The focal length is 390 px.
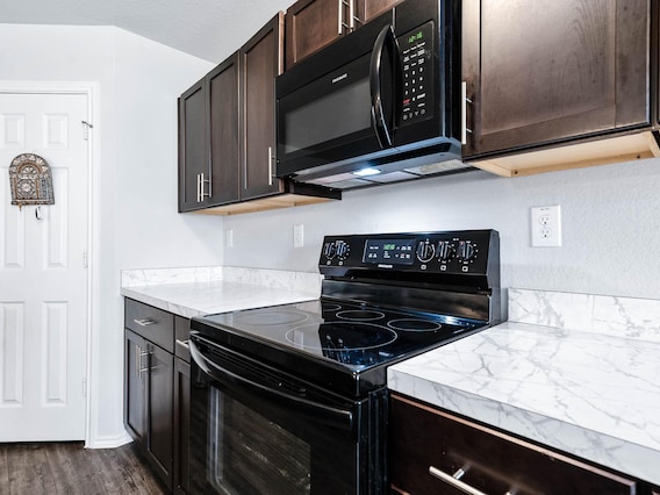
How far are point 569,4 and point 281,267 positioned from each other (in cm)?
174

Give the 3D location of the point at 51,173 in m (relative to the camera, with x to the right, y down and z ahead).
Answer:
(-1.60, -0.42, 2.32)

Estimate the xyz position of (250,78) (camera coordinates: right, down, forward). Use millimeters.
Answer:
(-367, -784, 1840)

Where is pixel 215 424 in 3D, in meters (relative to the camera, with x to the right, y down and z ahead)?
(-0.37, 0.57, 1.28)

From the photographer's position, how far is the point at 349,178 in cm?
156

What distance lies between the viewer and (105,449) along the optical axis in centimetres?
227

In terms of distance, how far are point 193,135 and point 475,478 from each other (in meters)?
2.28

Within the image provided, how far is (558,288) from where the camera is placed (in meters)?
1.16

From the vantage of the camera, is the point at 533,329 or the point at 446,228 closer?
the point at 533,329

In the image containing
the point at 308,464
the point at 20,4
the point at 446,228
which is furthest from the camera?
the point at 20,4

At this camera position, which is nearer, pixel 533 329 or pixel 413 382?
pixel 413 382

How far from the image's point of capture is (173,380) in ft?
5.50

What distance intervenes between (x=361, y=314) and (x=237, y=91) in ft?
4.16

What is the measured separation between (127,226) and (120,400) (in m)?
1.02

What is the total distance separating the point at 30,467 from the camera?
2094mm

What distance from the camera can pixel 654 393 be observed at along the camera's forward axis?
0.65 metres

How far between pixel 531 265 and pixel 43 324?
2.59 m

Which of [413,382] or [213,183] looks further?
[213,183]

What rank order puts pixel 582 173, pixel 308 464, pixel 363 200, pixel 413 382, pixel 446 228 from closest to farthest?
pixel 413 382, pixel 308 464, pixel 582 173, pixel 446 228, pixel 363 200

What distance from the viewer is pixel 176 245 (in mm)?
2605

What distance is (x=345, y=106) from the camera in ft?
4.15

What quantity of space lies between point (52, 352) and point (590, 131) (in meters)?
2.79

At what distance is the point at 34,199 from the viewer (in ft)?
7.49
